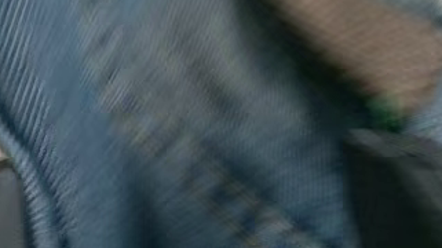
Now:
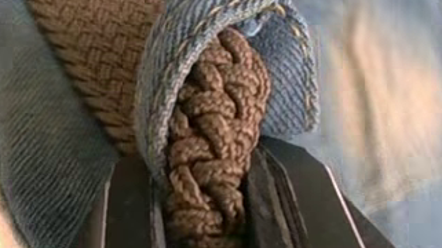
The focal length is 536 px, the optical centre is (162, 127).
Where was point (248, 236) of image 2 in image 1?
on the gripper
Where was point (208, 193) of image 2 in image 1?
moved
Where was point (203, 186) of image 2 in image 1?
moved
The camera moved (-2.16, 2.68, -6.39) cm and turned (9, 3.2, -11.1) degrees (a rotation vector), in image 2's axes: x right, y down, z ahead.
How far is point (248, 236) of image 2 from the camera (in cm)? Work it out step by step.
Same point in image 1: it moves with the camera, so can't triangulate
Depth ≈ 7.0 cm
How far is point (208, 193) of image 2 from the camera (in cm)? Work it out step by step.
Same point in image 1: it moved, so can't triangulate
Depth ≈ 7.3 cm
